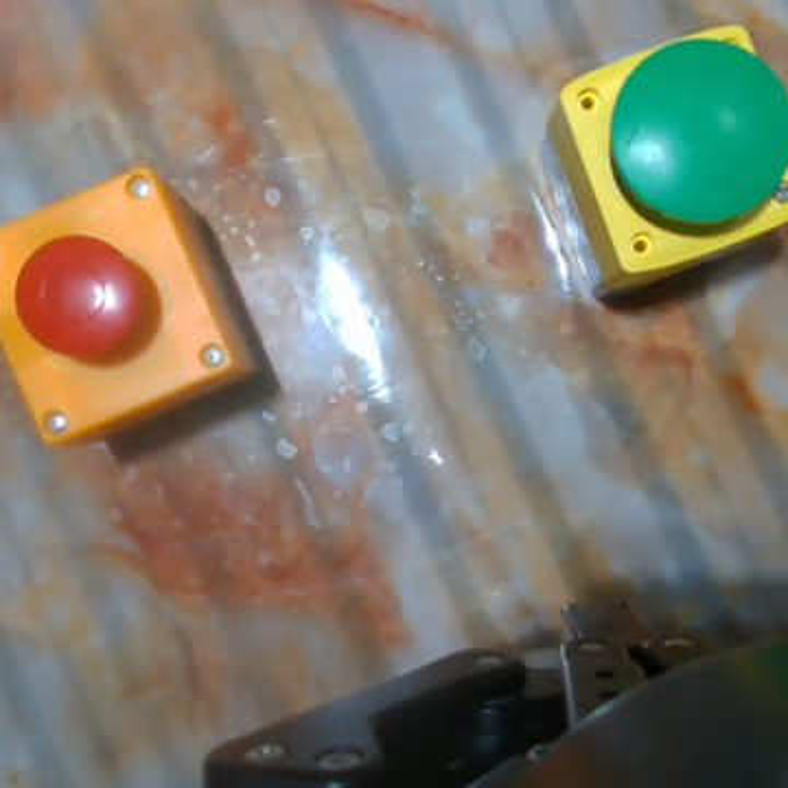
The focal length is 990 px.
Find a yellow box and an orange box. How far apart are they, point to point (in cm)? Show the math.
Yellow box: at (646, 250), depth ~ 34.6 cm
Orange box: at (180, 353), depth ~ 34.5 cm
Gap in the image plane ~ 16.7 cm
Depth gap = 34.6 - 34.5 = 0.1 cm
Total distance = sqrt(gap in the image plane**2 + depth gap**2) = sqrt(16.7**2 + 0.1**2) = 16.7 cm
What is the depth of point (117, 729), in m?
0.40
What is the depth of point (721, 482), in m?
0.41
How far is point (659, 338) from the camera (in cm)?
41.0
